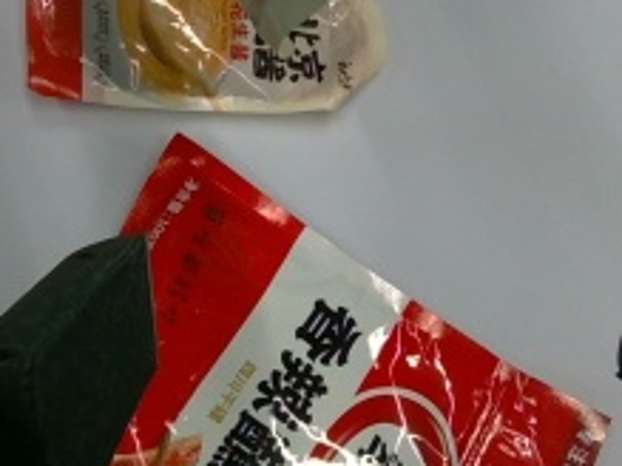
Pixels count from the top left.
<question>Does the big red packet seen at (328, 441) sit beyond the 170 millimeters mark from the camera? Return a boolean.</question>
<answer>true</answer>
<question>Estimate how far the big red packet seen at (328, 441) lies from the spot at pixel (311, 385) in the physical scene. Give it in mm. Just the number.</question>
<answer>24</answer>
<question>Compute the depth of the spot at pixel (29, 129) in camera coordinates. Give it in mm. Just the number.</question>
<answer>263</answer>
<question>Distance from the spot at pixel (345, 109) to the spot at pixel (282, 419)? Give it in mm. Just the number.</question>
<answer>145</answer>
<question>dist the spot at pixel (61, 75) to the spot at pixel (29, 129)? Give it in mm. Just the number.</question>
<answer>27</answer>
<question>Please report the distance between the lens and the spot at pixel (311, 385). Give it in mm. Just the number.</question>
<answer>253</answer>
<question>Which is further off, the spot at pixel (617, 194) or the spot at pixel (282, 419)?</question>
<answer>spot at pixel (617, 194)</answer>
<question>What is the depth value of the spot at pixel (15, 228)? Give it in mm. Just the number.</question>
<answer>252</answer>
